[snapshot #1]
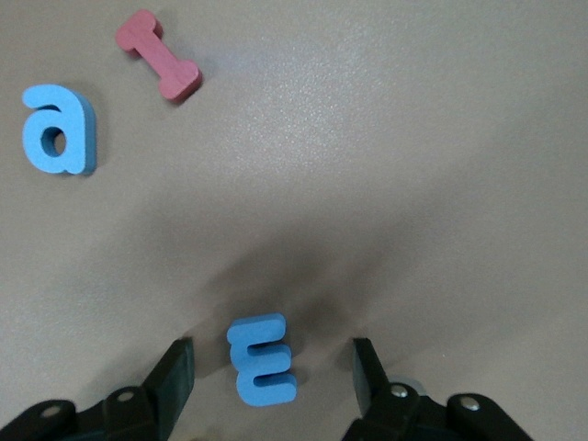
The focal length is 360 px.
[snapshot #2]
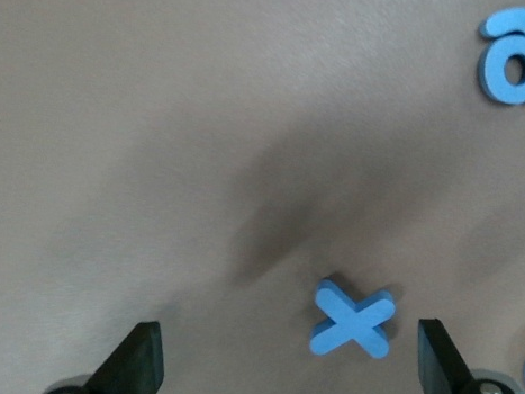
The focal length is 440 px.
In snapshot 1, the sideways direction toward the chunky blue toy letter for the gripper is left.
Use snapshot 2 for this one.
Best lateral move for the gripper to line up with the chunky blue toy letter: right.
